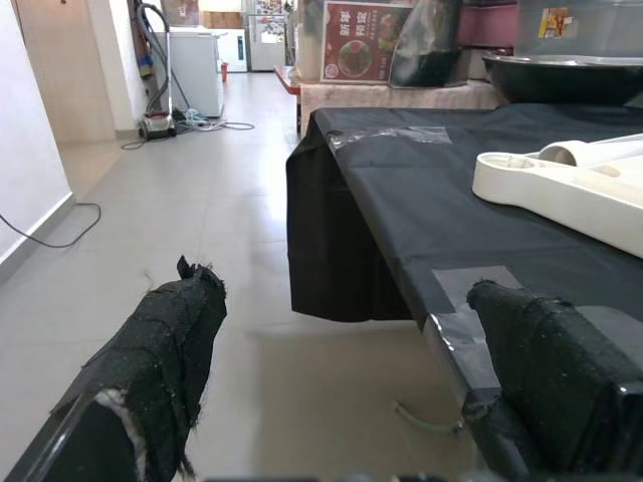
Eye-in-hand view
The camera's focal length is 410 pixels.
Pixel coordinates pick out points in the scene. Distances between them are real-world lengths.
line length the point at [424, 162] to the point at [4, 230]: 56 inches
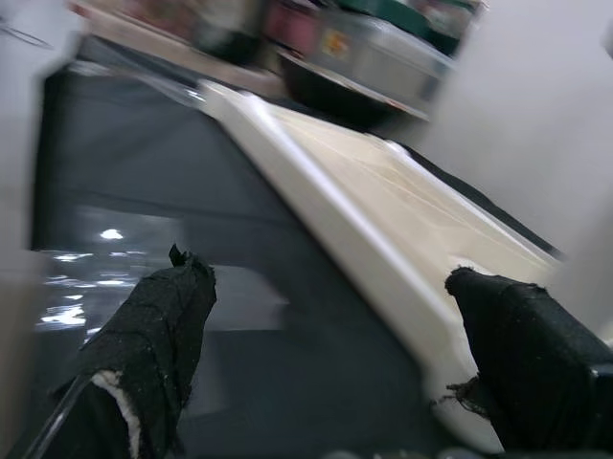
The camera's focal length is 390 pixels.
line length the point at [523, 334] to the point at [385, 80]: 34 inches
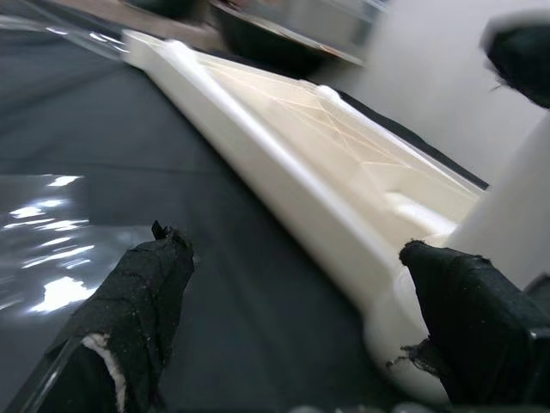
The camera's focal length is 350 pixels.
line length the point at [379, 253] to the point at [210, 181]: 5 inches
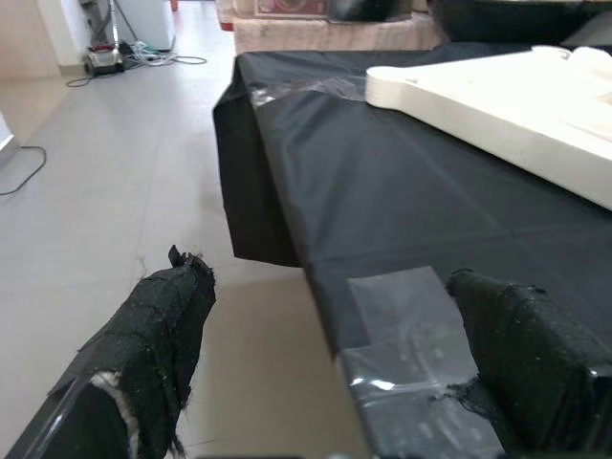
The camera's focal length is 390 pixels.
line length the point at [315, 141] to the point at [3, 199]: 57 inches
